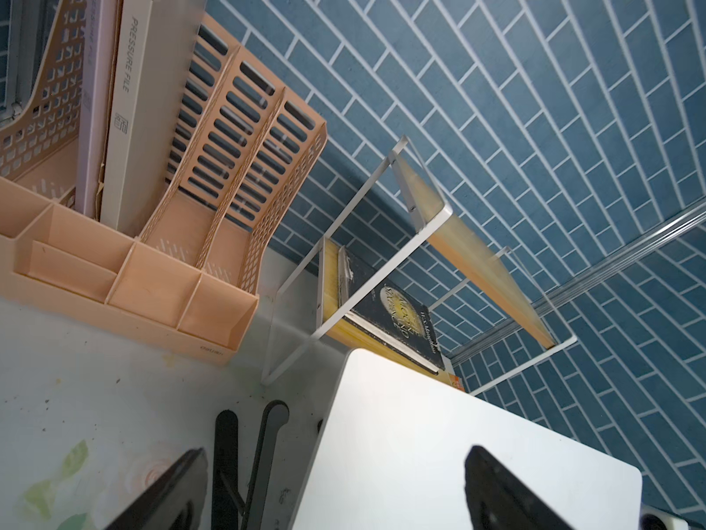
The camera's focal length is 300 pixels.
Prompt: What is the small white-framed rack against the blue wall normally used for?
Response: Holding or storing items

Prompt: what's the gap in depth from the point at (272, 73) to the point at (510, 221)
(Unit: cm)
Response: 26.9 cm.

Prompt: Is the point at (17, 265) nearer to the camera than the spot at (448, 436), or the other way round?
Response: The spot at (448, 436).

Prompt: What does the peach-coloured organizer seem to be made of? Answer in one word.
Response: Plastic

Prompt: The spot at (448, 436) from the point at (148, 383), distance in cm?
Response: 34.5 cm.

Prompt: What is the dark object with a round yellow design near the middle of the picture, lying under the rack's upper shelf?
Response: It is a book with a dark cover.

